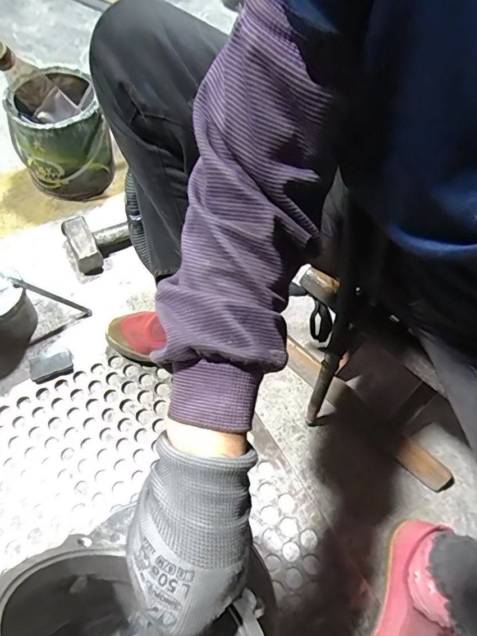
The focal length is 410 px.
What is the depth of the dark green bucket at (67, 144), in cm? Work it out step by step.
Edge pixels: (42, 69), (91, 198)
Real span ≈ 23.7 cm
Apparent span = √((91 - 42)² + (198 - 69)²) = 138 px
Distance from the camera = focal length × real span / apparent span = 410 × 23.7 / 138 = 70.4 cm
